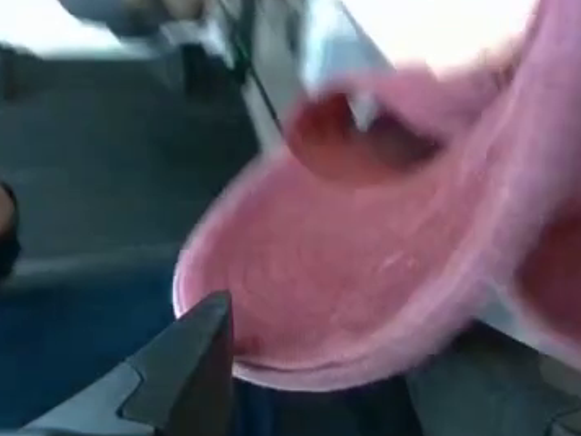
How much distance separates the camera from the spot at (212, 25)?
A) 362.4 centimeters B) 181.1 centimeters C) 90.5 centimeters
C

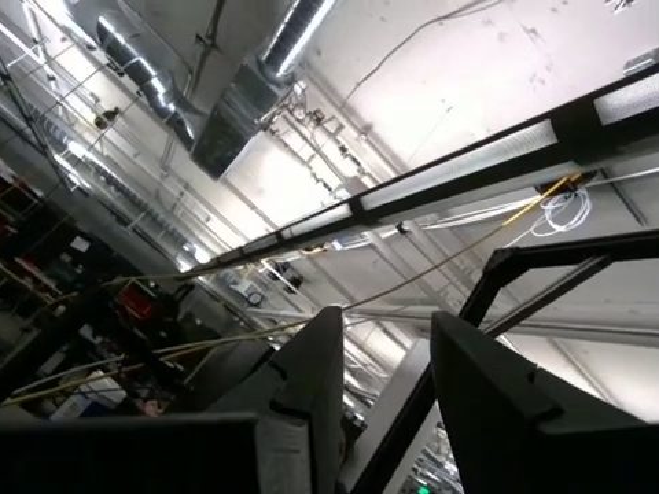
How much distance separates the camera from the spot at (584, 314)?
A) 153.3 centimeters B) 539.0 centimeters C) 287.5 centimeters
C

